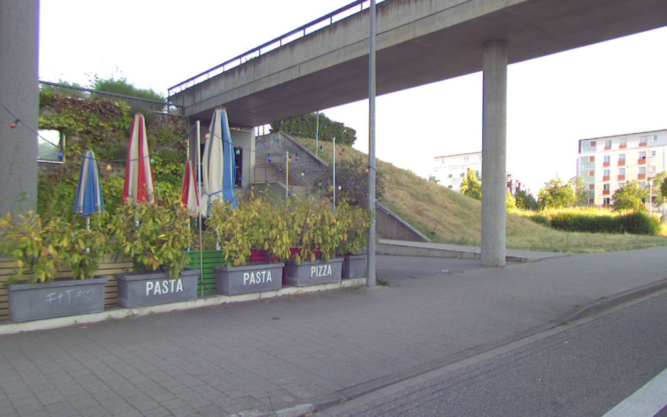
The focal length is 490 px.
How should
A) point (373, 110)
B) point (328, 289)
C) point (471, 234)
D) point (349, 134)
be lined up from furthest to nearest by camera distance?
point (349, 134) > point (471, 234) > point (373, 110) > point (328, 289)

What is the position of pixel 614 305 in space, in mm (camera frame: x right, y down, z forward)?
(4439, 1477, 7855)

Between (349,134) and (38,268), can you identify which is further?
(349,134)

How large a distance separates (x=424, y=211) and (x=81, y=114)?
1514 cm

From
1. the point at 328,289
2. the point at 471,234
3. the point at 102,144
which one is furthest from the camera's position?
the point at 471,234

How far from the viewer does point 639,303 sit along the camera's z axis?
8118 millimetres

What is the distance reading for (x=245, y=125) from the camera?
78.0ft

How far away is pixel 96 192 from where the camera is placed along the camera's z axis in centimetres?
1552

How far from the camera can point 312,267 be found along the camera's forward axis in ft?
27.0

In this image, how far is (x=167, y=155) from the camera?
20738 mm

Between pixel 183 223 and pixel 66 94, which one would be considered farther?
pixel 66 94

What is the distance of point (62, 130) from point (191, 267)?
14.3 m

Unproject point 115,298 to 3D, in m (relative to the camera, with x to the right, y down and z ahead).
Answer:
(-2.97, 1.18, 6.61)

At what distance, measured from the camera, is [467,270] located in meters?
11.2

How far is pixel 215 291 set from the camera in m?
7.69

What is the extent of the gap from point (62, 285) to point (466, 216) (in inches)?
907

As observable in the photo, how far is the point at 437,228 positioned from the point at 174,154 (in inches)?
469

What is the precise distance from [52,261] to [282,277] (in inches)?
131

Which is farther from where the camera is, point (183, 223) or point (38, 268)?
point (183, 223)

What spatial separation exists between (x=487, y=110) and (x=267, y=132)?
1780cm

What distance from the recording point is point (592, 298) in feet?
25.7

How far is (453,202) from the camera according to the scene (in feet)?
94.6

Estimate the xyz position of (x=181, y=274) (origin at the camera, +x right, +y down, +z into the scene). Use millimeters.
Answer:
(-2091, 877, 6711)
